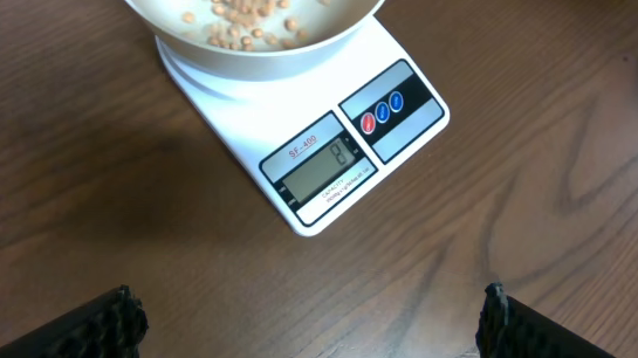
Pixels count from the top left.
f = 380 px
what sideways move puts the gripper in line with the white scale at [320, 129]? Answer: Should be 4 mm to the right.
